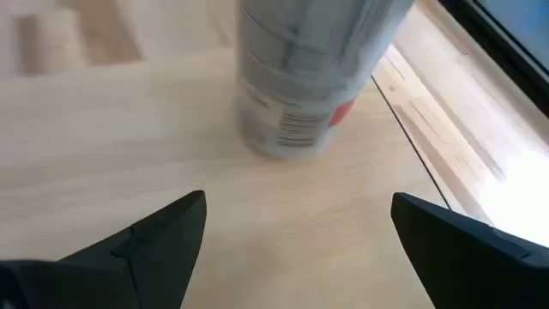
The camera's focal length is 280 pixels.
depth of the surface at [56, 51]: 0.22 meters
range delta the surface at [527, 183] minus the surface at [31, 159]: 0.08 meters
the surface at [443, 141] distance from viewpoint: 0.23 meters
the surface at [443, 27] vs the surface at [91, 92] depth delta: 0.14 meters
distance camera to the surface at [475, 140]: 0.24 meters
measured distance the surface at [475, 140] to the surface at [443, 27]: 0.14 meters
